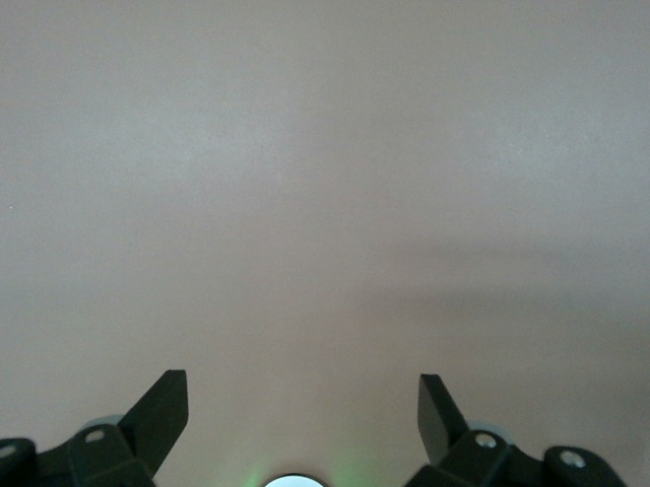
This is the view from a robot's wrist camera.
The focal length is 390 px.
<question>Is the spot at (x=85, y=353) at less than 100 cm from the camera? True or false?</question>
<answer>True</answer>
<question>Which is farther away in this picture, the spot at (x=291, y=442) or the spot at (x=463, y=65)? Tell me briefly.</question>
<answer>the spot at (x=291, y=442)</answer>
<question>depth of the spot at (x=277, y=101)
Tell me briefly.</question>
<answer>Roughly 60.0 cm from the viewpoint.</answer>
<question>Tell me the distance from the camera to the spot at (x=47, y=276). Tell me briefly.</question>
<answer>Its depth is about 64.1 cm.</answer>
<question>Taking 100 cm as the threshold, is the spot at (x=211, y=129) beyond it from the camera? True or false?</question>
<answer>False</answer>
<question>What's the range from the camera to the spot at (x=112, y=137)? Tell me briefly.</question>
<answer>60.9 cm from the camera.</answer>
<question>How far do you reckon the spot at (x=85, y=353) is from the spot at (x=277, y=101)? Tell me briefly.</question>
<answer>The distance is about 52.5 cm.</answer>
